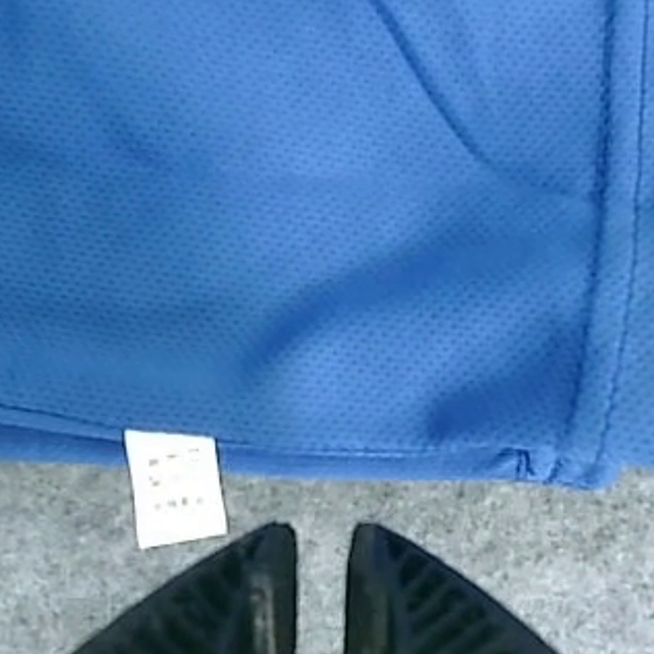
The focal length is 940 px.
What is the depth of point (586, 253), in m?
0.161
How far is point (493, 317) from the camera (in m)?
0.161
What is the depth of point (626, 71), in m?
0.161
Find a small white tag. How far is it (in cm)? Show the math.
Location: (174, 468)
Edge pixels: (133, 490), (217, 478)
Size in pixels = sqrt((217 - 133)^2 + (490 - 478)^2) = 85 px
Real size ≈ 1.5 cm
Distance from the camera = focal length * real size / size in pixels = 940 * 1.5 / 85 = 16.6 cm
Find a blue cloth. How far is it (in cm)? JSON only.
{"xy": [311, 174], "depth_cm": 16.2}
